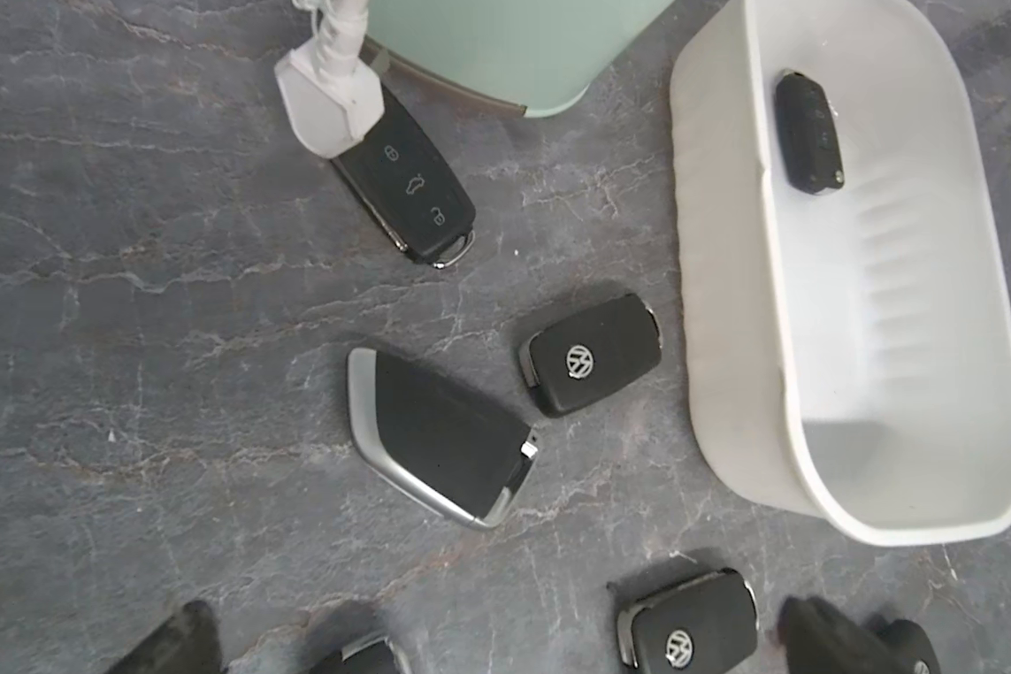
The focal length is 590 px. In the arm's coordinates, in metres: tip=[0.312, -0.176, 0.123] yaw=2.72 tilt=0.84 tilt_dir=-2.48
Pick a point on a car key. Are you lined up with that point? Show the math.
Car key: pixel (396, 174)
Going straight down, the gripper lands at: (332, 535)
Gap right in the image ≈ 0.011 m
Gap up in the image ≈ 0.117 m
Image right, in the arm's axes = (cos(yaw), sin(yaw)) = (cos(2.72), sin(2.72)) = (-0.912, 0.409)
Image up, in the arm's axes = (-sin(yaw), cos(yaw)) = (-0.409, -0.912)
Move = gap right × image right + gap up × image up = 0.011 × (-0.912, 0.409) + 0.117 × (-0.409, -0.912) = (-0.058, -0.102) m
New position = tip + move = (0.312, -0.176) + (-0.058, -0.102) = (0.254, -0.278) m
Distance to move = √((-0.058)² + (-0.102)²) = 0.117 m
Lined up (within 0.02 m)? 0.117 ≥ 0.02, so no
